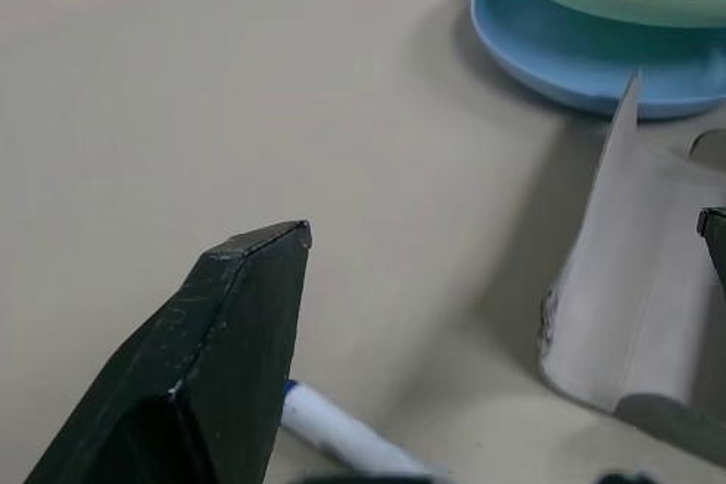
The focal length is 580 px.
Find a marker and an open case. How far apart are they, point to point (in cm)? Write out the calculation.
Marker: pixel (345, 440), depth ≈ 17.5 cm
Open case: pixel (639, 258), depth ≈ 24.5 cm
Offset in the image plane ≈ 12.1 cm
Depth offset = 24.5 − 17.5 = 7.0 cm
Distance = √(offset in the image plane² + depth offset²) = √(12.1² + 7.0²) = 14.0 cm
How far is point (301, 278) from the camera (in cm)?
9.9
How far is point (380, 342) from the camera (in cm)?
21.4
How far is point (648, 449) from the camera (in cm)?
18.9
